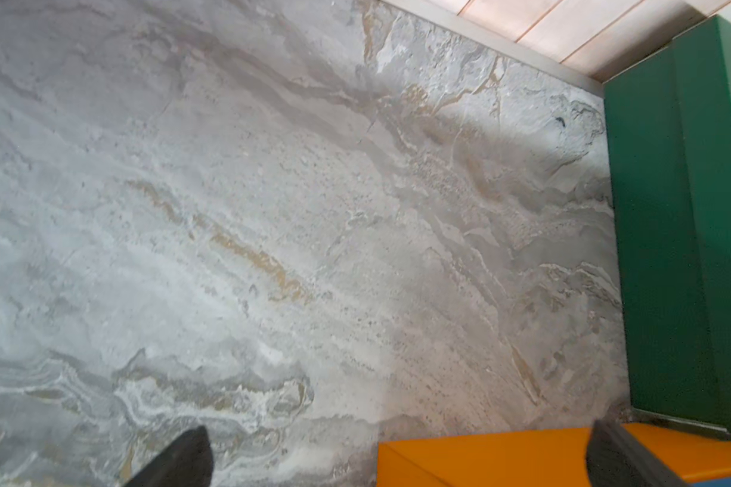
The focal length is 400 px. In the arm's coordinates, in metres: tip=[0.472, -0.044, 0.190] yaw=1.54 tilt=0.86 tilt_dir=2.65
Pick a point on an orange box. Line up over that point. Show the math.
Orange box: pixel (452, 483)
Spot straight below the gripper: (269, 378)
Gap right in the image ≈ 0.077 m
Gap up in the image ≈ -0.043 m
Image right, in the arm's axes = (cos(yaw), sin(yaw)) = (cos(1.54), sin(1.54)) = (0.031, 1.000)
Image up, in the arm's axes = (-sin(yaw), cos(yaw)) = (-1.000, 0.031)
Move = gap right × image right + gap up × image up = 0.077 × (0.031, 1.000) + (-0.043) × (-1.000, 0.031) = (0.045, 0.076) m
Target = tip + move = (0.472, -0.044) + (0.045, 0.076) = (0.517, 0.032) m
Length of the move = √(0.045² + 0.076²) = 0.088 m
Lined up before the move (within 0.02 m)? 0.088 ≥ 0.02, so no
